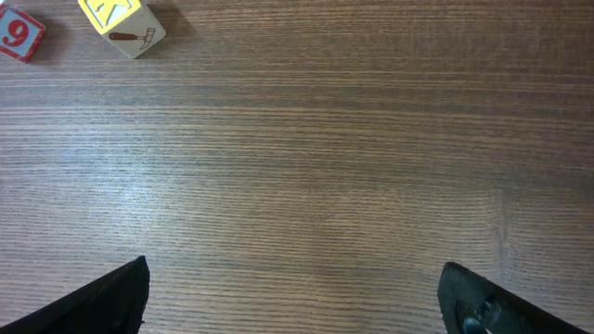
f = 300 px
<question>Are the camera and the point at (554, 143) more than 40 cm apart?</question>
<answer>No</answer>
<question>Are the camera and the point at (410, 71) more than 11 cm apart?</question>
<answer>Yes</answer>
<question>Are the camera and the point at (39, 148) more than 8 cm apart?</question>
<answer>Yes</answer>
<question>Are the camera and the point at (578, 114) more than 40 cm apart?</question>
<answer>No</answer>
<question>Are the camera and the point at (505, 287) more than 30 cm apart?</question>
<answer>No</answer>
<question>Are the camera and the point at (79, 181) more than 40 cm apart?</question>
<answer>No</answer>
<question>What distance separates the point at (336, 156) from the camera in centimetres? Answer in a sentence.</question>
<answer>The distance between the camera and the point at (336, 156) comes out to 18.2 cm.</answer>
